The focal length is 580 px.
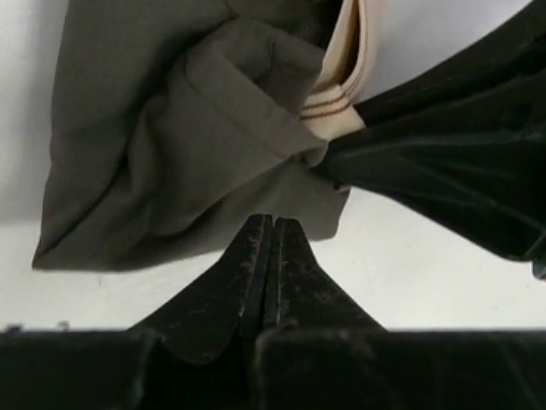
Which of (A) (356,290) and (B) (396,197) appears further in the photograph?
(A) (356,290)

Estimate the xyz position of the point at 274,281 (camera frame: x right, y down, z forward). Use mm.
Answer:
(0, 13, 99)

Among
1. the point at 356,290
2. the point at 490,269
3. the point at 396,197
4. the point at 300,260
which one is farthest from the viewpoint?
the point at 490,269

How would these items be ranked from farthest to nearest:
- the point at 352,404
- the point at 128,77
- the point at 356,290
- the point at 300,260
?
the point at 356,290
the point at 128,77
the point at 300,260
the point at 352,404

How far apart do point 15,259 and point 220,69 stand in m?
0.082

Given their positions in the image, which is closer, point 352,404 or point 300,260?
point 352,404

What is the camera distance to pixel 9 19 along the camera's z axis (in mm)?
144

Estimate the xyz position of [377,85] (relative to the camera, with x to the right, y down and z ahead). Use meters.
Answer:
(0.041, -0.047, 0.221)

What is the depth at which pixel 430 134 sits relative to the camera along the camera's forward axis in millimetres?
167

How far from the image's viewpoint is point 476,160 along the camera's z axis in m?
0.170

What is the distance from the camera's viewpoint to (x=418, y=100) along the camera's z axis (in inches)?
6.77

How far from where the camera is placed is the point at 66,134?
16.1 centimetres

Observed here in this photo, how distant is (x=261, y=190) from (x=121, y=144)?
1.97 inches

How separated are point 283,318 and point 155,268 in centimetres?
12.5

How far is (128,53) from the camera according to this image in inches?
6.24

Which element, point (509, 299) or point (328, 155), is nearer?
point (328, 155)

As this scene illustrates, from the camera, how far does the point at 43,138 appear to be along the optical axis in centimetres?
16.1

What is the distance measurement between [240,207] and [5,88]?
81 millimetres

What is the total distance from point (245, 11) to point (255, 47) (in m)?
0.013

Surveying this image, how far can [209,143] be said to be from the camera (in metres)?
0.167

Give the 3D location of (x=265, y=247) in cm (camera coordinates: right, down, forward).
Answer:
(-0.1, 0.8, 11.8)

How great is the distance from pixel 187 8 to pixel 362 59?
6.0cm

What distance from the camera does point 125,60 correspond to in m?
0.159
